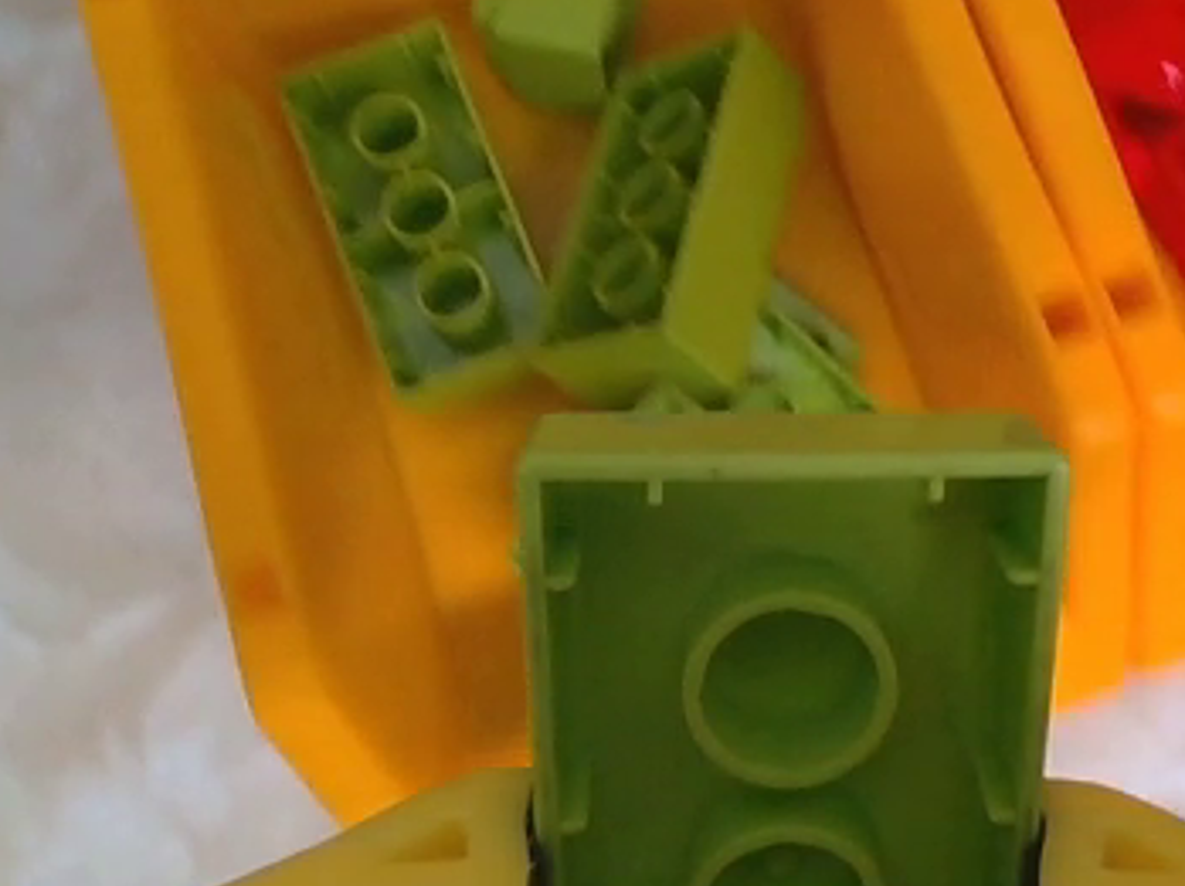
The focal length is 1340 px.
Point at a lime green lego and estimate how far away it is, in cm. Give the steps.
Position in the image: (792, 612)
Edge pixels: (534, 794), (1037, 794)
Apparent size = 1037 - 534 = 503 px
Real size ≈ 3.0 cm
Depth = focal length · real size / apparent size = 1340 · 3.0 / 503 = 8.0 cm
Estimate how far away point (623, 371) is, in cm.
21.7
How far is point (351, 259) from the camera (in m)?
0.233
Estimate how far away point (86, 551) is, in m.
0.245
